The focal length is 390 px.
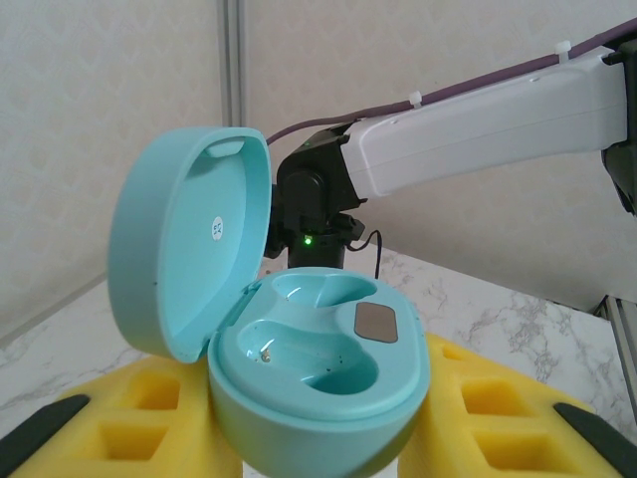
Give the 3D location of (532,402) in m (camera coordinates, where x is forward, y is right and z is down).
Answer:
(0.061, 0.035, 0.026)

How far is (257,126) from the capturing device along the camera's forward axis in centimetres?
77.7

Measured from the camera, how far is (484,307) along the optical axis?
1.938 feet

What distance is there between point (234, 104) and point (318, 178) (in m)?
0.51

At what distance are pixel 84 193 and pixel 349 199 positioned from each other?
1.337 ft

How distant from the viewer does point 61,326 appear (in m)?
0.49

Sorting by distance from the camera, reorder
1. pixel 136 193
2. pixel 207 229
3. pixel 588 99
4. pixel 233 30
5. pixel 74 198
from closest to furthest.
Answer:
pixel 136 193 < pixel 207 229 < pixel 588 99 < pixel 74 198 < pixel 233 30

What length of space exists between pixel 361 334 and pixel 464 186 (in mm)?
638

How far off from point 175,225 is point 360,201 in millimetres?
252

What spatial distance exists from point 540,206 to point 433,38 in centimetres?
31.2

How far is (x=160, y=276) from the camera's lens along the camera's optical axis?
0.06 meters

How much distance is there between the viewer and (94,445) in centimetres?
5.5

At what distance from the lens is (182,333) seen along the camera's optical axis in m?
0.07

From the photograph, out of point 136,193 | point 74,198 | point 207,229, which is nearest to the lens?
point 136,193

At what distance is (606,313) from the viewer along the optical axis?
616mm

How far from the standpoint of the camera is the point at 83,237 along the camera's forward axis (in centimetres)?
54.8

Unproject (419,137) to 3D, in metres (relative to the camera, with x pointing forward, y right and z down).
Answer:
(0.277, 0.074, -0.072)

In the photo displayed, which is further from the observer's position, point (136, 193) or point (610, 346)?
point (610, 346)

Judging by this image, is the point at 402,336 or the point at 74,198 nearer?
the point at 402,336

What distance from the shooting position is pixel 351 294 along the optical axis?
100 mm

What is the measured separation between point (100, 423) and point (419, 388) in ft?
0.16

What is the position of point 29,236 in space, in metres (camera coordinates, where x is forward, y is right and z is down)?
(0.476, -0.356, -0.002)

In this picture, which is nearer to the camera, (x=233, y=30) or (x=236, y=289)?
(x=236, y=289)
